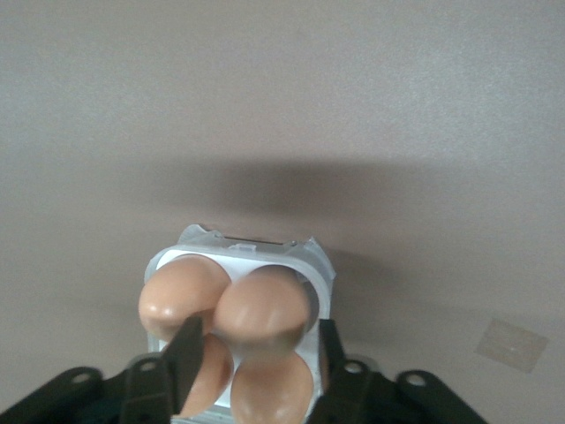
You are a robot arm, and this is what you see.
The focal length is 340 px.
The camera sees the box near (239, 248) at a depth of 18.4 centimeters.
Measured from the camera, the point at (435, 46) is 16.4 centimeters away.
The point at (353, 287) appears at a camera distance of 19.7 centimeters.
